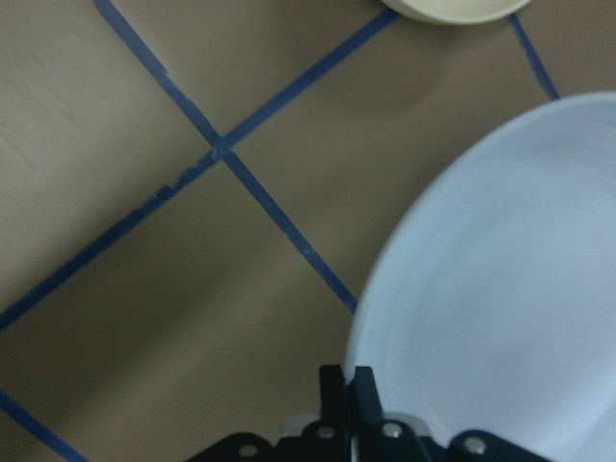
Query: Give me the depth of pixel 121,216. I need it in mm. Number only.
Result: 316
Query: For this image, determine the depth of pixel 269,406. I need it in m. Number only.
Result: 0.37
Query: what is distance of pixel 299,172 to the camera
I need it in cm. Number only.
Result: 34
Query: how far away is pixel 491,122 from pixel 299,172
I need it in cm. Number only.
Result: 16
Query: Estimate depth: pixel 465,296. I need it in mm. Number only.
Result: 187
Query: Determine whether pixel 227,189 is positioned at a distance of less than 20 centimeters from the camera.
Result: No.
